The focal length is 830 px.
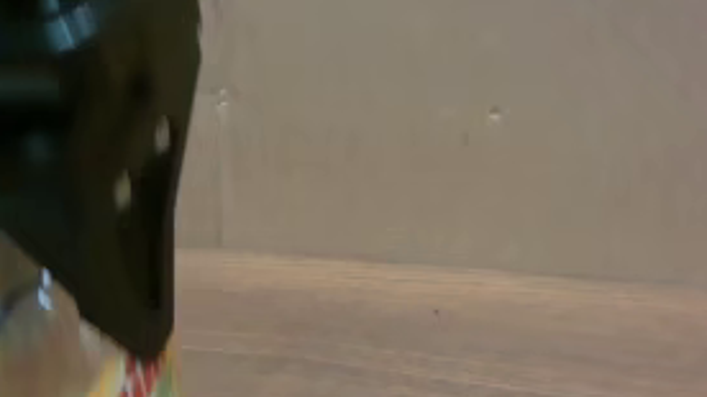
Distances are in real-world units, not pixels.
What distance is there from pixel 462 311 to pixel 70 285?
0.433 m

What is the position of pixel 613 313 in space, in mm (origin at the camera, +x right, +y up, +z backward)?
(170, -78, -583)

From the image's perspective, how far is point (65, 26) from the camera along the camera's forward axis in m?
0.127

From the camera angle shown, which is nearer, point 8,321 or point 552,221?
point 8,321

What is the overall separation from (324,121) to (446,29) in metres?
0.104

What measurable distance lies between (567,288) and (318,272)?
0.574ft

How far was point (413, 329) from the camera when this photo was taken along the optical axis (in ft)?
1.781

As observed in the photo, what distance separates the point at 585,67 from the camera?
1.906 ft

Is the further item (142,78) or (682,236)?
(682,236)

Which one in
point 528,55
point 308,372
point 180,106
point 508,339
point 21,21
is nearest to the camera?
point 21,21

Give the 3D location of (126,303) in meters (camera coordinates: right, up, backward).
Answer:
(-0.051, -0.024, -0.183)

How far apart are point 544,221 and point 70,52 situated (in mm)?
524

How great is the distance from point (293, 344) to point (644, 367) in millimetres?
207

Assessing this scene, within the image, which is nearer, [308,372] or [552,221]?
[308,372]

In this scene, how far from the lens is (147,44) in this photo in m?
0.152

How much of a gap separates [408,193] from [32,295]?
0.452m

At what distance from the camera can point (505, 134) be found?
0.602 metres

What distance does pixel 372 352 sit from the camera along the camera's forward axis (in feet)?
1.687

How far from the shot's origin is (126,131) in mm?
152

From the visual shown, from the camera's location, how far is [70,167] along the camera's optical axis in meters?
0.137

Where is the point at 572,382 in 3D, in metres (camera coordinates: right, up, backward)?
(0.123, -0.106, -0.493)

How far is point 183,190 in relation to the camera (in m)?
0.644

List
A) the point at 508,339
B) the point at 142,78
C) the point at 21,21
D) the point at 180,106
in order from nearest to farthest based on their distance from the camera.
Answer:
the point at 21,21, the point at 142,78, the point at 180,106, the point at 508,339
